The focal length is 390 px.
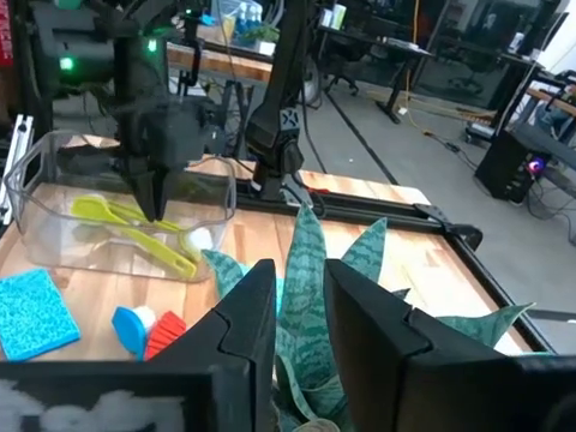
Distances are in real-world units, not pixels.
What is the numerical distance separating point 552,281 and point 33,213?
286.3cm

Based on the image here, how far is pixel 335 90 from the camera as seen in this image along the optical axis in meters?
4.974

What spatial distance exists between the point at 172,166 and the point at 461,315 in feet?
1.556

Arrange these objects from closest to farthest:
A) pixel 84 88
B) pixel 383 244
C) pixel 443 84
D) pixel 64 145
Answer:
pixel 383 244, pixel 84 88, pixel 64 145, pixel 443 84

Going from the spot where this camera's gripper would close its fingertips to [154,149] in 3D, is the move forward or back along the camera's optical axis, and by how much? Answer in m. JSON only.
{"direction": "forward", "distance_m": 0.276}

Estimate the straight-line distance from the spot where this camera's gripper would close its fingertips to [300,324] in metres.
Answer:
0.176

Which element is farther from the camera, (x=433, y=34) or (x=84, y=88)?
(x=433, y=34)

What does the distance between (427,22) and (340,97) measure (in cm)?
136.9

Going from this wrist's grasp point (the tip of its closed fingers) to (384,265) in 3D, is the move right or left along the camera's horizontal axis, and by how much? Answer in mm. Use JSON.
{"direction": "right", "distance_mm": 153}

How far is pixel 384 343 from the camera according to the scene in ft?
0.217

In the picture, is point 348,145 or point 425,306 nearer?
point 425,306

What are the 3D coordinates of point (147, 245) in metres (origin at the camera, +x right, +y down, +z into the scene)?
(-0.167, 0.035, 0.454)

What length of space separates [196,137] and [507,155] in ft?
11.820

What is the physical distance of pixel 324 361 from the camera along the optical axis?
26.0cm

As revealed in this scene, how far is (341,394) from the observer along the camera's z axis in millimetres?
264

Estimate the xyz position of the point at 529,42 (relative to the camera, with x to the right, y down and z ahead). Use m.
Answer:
(2.424, -1.741, 3.974)

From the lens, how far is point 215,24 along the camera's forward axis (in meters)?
1.727

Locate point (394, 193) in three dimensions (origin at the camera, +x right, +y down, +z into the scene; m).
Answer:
(0.232, -0.049, 0.868)

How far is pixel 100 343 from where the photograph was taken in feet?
1.292

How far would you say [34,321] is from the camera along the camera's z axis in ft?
1.232

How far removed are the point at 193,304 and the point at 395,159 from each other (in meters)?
3.352

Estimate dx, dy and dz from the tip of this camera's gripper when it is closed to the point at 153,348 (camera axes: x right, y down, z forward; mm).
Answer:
(-138, 113, 268)

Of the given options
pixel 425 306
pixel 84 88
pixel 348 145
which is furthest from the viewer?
pixel 348 145

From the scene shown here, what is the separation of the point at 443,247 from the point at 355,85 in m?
4.661

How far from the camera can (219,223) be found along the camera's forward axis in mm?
476

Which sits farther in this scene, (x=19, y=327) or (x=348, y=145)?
(x=348, y=145)

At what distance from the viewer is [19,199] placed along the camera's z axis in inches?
16.43
